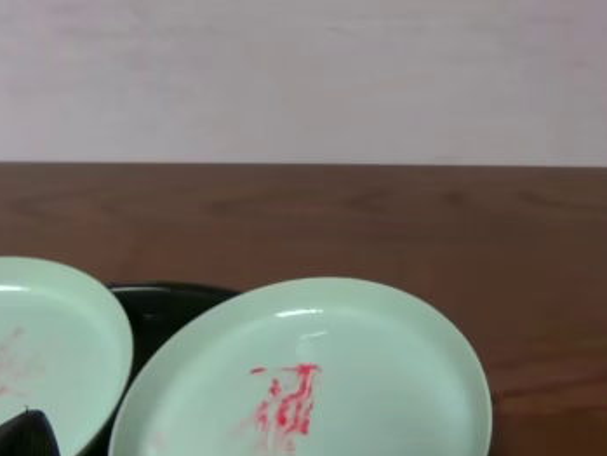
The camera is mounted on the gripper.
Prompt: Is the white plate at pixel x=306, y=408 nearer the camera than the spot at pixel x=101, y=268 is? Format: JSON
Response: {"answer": true}

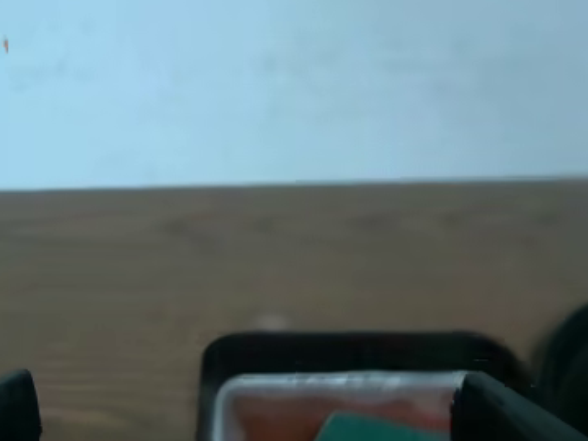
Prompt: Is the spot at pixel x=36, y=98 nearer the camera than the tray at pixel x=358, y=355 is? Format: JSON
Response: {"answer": false}

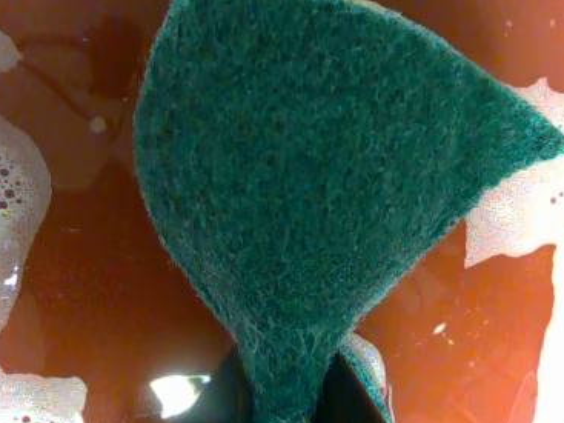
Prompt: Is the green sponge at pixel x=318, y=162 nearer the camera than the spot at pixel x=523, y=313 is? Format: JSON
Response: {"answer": true}

